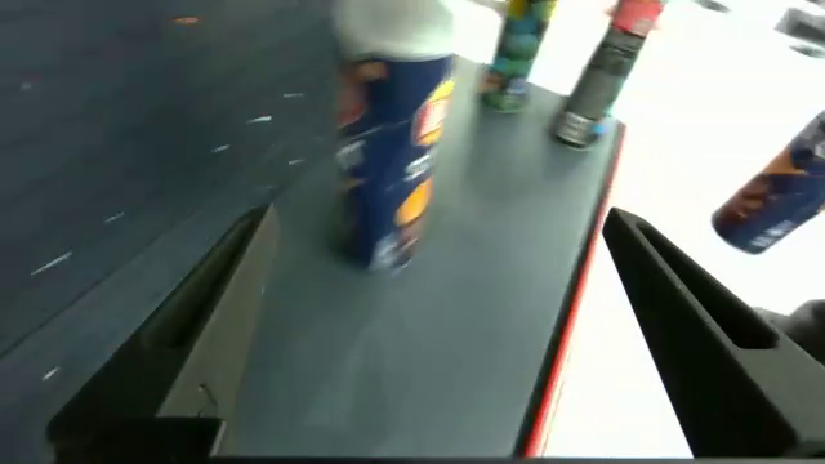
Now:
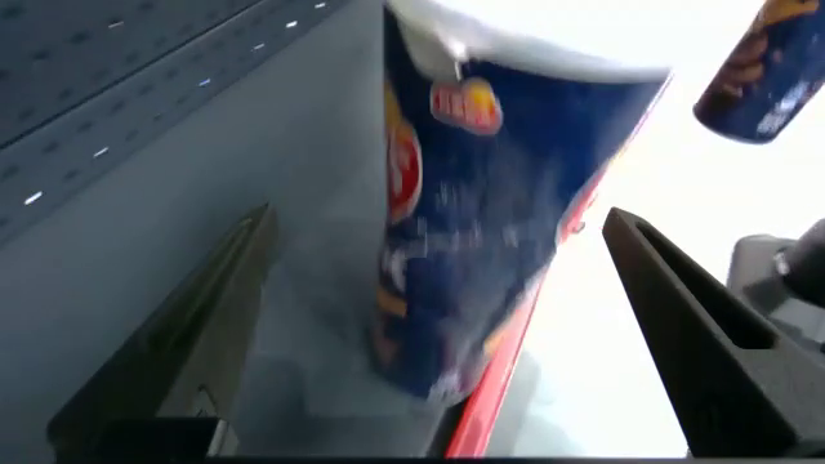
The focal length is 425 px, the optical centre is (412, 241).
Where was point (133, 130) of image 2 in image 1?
[231, 219]
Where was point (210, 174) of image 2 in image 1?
[296, 259]
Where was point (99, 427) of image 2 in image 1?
on the gripper
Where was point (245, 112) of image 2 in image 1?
[318, 199]
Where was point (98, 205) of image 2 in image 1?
hidden
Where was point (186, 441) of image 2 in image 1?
on the gripper
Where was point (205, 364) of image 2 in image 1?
on the gripper
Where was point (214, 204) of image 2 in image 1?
[302, 287]
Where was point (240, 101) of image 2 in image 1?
[312, 187]
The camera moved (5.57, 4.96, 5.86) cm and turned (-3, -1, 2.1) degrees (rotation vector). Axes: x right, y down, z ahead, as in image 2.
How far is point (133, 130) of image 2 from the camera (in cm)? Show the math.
Same point in image 1: (231, 219)
Lens distortion: small
With the camera's turn undone = (231, 219) rotated by (3, 1, -2.1) degrees = (238, 203)
Parallax in x = 238 - 133 = 105 px
Pixels from centre = 238 - 412 = -174 px
Depth = (focal length * move right - pixels from centre * move ahead) / parallax = (425 * 5.57 - (-174) * 5.86) / 105 = (2367.25 - (-1019.64)) / 105 = 3386.89 / 105 = 32.3 cm
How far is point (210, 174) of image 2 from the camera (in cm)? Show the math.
Same point in image 1: (296, 259)
Lens distortion: small
With the camera's turn undone = (296, 259) rotated by (3, 1, -2.1) degrees = (304, 241)
Parallax in x = 304 - 210 = 94 px
Pixels from centre = 304 - 412 = -108 px
Depth = (focal length * move right - pixels from centre * move ahead) / parallax = (425 * 5.57 - (-108) * 5.86) / 94 = (2367.25 - (-632.88)) / 94 = 3000.13 / 94 = 31.9 cm
